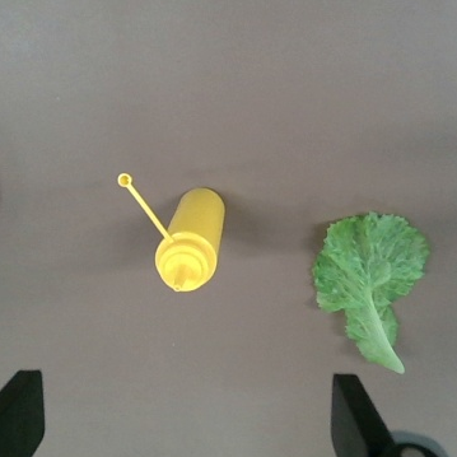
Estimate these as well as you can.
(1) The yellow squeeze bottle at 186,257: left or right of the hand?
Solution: From what I can see, left.
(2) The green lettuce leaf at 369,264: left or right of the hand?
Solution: From what I can see, right.
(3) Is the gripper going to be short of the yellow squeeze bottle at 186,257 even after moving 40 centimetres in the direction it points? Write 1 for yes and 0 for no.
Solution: 0
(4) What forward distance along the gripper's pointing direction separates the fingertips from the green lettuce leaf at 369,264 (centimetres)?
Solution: The green lettuce leaf at 369,264: 32.4 centimetres.
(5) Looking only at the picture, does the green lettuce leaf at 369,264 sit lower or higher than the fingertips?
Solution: The green lettuce leaf at 369,264 is higher in the picture.
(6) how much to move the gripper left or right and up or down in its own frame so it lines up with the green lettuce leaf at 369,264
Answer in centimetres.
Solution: The gripper should go 15.9 centimetres right and 3.6 centimetres down.
